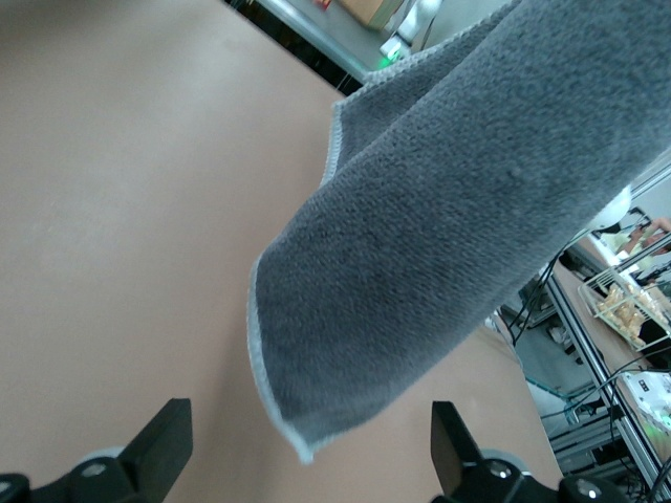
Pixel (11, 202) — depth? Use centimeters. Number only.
42.6
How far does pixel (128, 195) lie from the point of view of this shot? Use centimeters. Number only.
53.4
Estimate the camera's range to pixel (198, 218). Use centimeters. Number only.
58.8
